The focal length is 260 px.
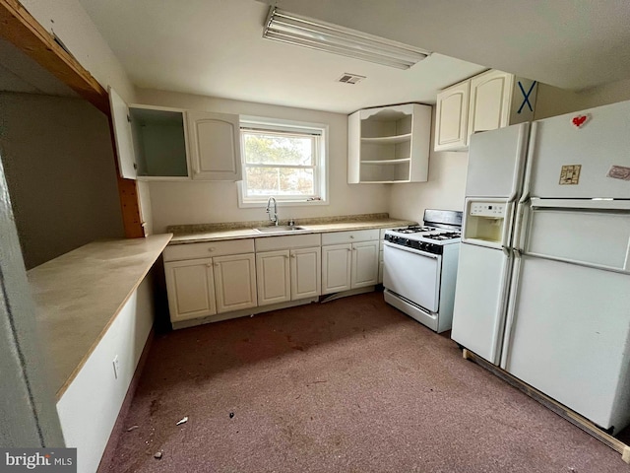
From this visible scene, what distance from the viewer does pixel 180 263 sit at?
2438 millimetres

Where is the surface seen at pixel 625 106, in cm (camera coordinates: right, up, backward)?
(148, 62, -124)

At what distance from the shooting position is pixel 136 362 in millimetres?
1891

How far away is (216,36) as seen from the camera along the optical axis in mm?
1707

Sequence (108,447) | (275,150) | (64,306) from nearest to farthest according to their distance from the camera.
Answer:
(64,306) < (108,447) < (275,150)

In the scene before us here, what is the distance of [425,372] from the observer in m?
1.94

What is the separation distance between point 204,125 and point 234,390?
7.37 ft

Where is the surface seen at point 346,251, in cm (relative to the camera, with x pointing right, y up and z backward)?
(38, -18, -316)

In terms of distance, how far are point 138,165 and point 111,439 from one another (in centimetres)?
198

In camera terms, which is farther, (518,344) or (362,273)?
(362,273)

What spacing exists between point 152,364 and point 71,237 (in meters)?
1.27

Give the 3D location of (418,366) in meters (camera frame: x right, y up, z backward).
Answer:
(0.80, -1.00, -2.02)

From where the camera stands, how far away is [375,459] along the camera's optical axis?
52.3 inches

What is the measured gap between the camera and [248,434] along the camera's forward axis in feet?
4.84

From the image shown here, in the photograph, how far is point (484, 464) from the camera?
4.28 ft

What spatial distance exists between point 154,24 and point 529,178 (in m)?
2.48

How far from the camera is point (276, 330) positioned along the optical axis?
8.39 ft

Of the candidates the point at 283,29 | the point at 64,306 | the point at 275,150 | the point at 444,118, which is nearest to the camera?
the point at 64,306

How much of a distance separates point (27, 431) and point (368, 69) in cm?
261

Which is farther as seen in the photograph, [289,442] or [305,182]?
[305,182]

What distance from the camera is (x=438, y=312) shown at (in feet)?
8.05

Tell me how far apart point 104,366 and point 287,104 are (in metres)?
2.93
